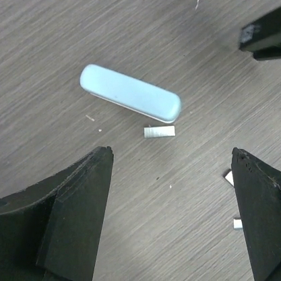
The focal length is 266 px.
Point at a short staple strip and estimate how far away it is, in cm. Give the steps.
Position in the image: (160, 131)
Opposite edges: (144, 132), (175, 130)
Size in the image = √((175 - 144)² + (132 - 130)²) = 31 px
Actual size ≈ 3.4 cm
Depth = focal length × actual size / size in the image = 266 × 3.4 / 31 = 29.2 cm
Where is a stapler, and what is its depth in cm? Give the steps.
Position in the image: (129, 94)
Opposite edges: (80, 74), (180, 112)
Size in the image = √((180 - 80)² + (112 - 74)²) = 107 px
Actual size ≈ 10.5 cm
Depth = focal length × actual size / size in the image = 266 × 10.5 / 107 = 26.1 cm
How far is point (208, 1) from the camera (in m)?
0.31
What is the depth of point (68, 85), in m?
0.29
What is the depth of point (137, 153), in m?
0.30
